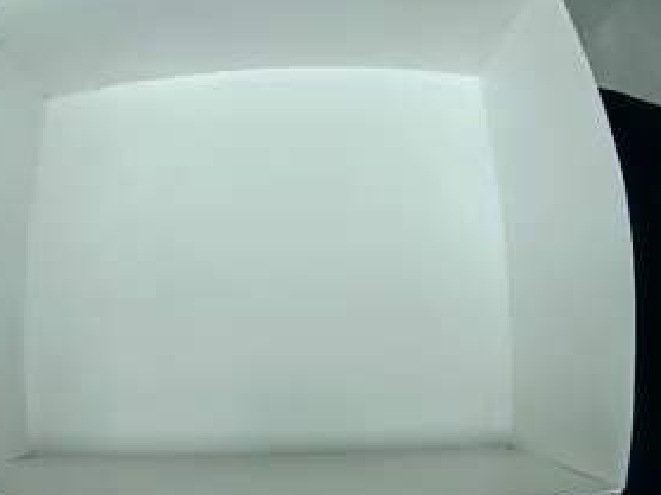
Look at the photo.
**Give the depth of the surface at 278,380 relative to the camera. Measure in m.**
Somewhere near 0.331 m.

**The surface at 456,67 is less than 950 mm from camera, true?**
yes

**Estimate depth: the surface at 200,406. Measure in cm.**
Approximately 32.4 cm.

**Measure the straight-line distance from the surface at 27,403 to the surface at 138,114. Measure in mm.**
They're about 241 mm apart.

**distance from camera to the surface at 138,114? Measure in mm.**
Somewhere near 372 mm.

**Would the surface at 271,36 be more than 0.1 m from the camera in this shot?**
yes

